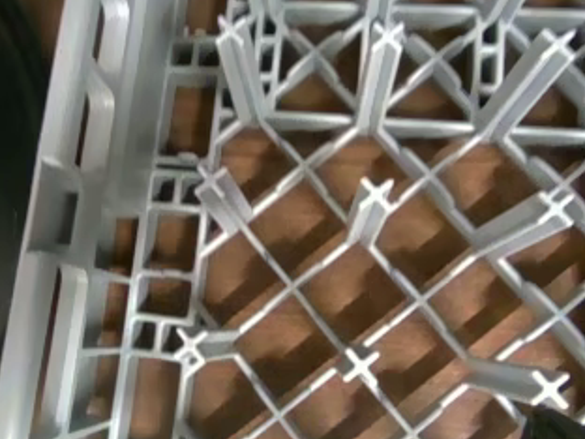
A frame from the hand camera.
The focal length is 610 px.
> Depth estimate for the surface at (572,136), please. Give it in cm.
27.4
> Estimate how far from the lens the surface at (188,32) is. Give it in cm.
30.5
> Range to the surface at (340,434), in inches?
10.8
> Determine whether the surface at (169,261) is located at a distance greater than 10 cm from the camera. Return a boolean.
True
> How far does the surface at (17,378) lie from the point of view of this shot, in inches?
7.2
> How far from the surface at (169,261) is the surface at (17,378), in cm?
11.0
